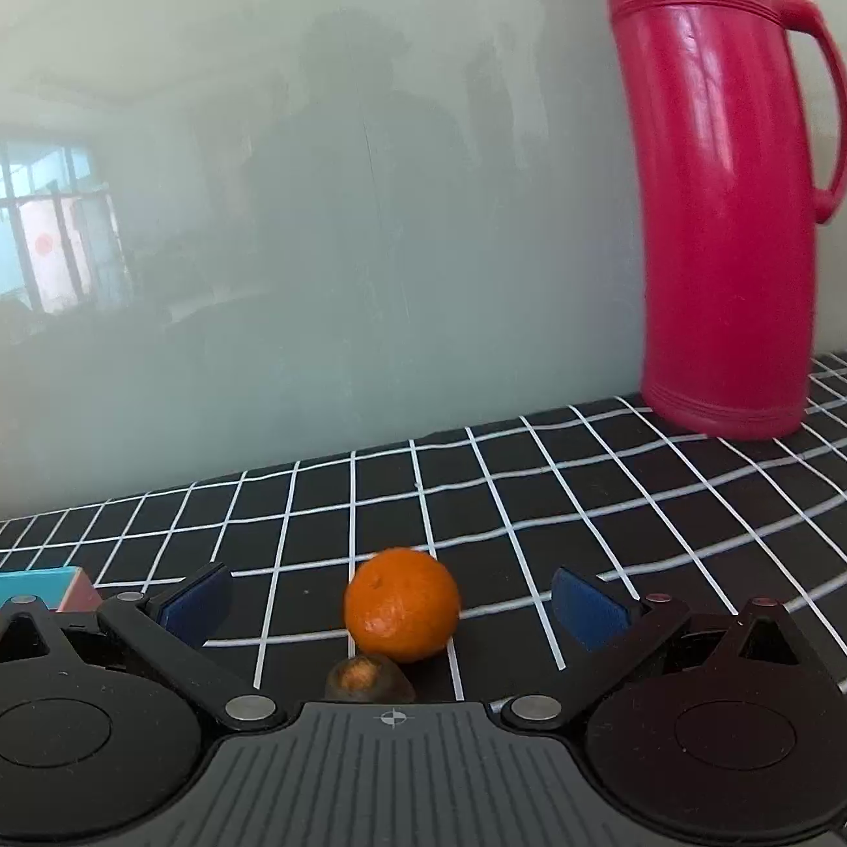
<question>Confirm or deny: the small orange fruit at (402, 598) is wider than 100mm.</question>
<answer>nope</answer>
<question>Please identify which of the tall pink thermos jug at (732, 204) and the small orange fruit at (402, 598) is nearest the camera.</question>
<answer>the small orange fruit</answer>
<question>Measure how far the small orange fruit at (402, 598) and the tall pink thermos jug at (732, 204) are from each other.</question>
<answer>26.2cm</answer>
